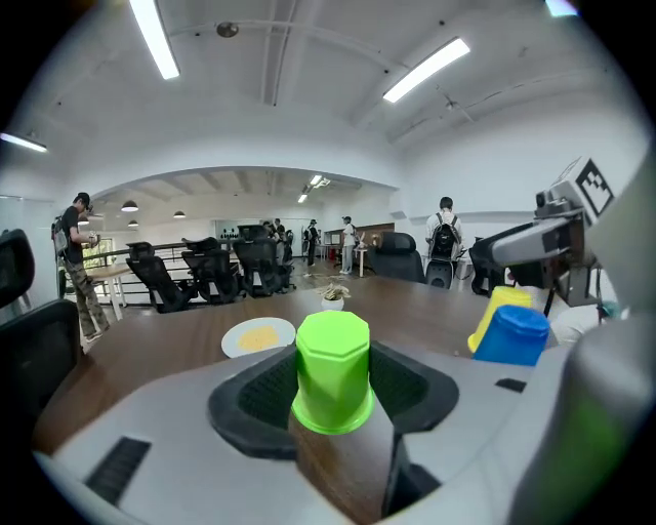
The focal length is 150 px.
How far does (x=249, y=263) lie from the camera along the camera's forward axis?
1.58 metres

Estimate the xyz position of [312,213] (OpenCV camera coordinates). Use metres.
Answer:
(-0.687, -1.838, 5.410)

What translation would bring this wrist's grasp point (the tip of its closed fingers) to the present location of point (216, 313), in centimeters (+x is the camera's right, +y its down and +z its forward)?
(-35.0, 9.2, 28.0)

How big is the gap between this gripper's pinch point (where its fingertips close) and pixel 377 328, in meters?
0.27

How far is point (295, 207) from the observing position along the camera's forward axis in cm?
519.4

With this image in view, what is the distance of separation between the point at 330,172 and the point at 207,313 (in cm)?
270.1

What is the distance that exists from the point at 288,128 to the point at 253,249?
218.2 centimetres

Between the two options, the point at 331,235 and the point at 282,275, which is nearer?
the point at 282,275

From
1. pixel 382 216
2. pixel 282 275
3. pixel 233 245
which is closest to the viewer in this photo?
pixel 233 245

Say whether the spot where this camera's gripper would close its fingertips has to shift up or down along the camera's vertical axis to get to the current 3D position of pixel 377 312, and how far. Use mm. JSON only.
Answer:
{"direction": "down", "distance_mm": 83}

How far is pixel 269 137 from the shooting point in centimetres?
197.6

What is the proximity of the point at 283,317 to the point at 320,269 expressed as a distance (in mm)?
4451

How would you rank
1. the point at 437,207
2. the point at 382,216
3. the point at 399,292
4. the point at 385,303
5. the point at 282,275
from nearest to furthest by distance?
the point at 385,303, the point at 399,292, the point at 282,275, the point at 437,207, the point at 382,216

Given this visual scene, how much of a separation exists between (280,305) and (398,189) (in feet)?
11.39

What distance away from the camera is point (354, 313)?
0.42 metres

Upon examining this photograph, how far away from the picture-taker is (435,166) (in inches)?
89.08

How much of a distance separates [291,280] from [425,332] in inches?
137.12

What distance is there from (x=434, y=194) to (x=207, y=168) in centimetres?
386.3

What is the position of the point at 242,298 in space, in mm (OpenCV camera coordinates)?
(-1140, 442, 1807)

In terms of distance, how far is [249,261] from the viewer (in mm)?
1571

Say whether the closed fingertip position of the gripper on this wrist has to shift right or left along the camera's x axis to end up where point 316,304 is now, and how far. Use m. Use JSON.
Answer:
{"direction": "left", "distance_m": 0.056}

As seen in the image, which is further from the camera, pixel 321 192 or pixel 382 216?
pixel 321 192

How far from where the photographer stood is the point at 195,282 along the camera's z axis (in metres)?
1.38

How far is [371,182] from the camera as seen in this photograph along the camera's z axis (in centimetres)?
275.5

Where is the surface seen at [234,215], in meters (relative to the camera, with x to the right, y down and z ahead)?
(-3.251, -1.639, 4.575)

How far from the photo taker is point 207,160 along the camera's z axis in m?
1.72

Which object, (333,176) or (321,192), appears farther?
(321,192)
